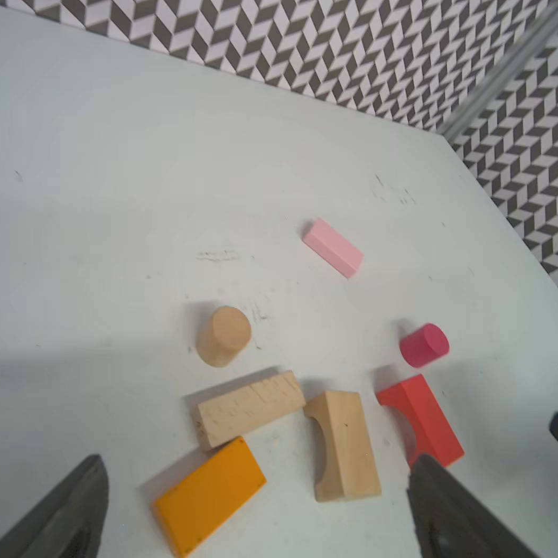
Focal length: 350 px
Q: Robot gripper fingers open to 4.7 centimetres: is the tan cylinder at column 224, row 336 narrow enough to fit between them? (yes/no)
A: yes
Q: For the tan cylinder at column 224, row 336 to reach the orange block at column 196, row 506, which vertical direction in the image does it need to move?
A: down
